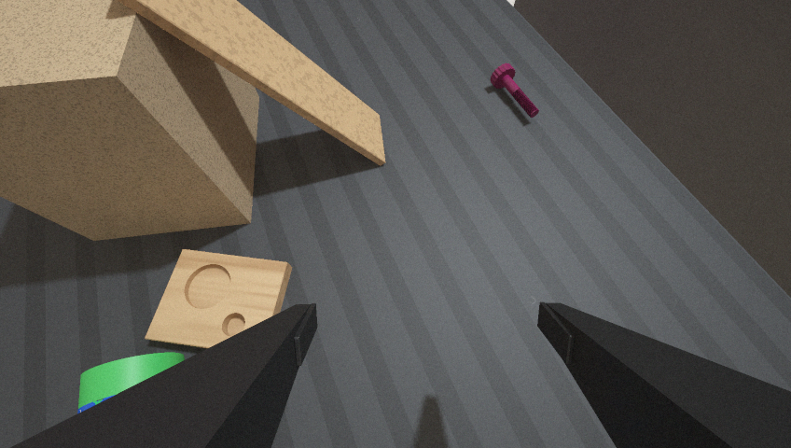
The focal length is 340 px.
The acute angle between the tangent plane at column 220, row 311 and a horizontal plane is 0°.
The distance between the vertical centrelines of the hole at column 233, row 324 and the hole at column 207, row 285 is 0.030 m.
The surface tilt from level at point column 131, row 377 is 29°.
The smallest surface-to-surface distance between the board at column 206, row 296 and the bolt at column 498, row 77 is 0.206 m.
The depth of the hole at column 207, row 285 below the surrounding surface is 0.004 m.
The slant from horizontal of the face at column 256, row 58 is 53°.
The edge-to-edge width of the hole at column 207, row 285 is 0.027 m.
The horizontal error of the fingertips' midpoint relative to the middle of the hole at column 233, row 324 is 0.104 m.
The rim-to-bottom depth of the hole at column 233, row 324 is 0.007 m.
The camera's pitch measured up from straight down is 25°.
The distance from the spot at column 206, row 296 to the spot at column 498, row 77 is 0.261 m.
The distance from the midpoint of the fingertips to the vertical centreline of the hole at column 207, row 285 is 0.128 m.
